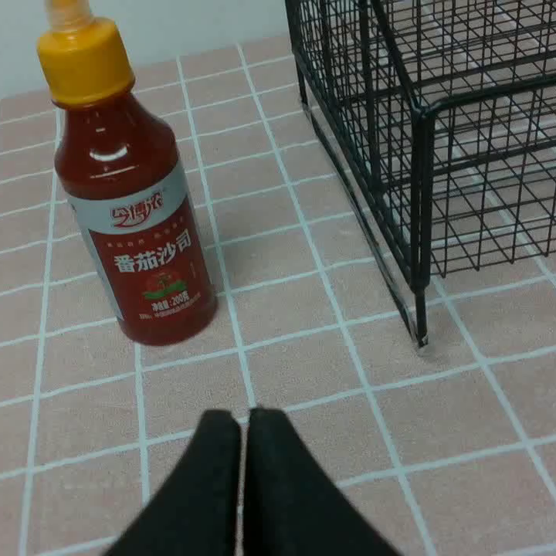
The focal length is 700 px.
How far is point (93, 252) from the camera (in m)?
0.30
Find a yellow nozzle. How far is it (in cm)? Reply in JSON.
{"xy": [79, 49], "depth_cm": 23.9}
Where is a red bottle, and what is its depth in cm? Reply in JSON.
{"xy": [117, 161], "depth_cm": 26.3}
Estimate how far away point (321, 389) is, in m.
0.30
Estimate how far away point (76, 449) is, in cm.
29.6
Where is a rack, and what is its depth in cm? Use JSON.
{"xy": [515, 116], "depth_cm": 41.6}
